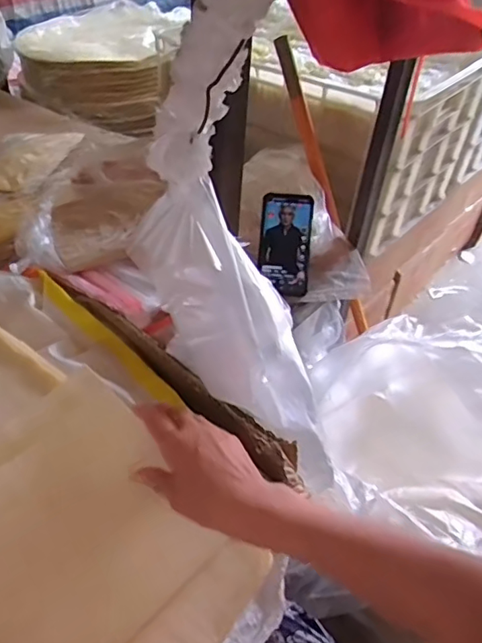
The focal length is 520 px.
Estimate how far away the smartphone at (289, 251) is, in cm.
76.7
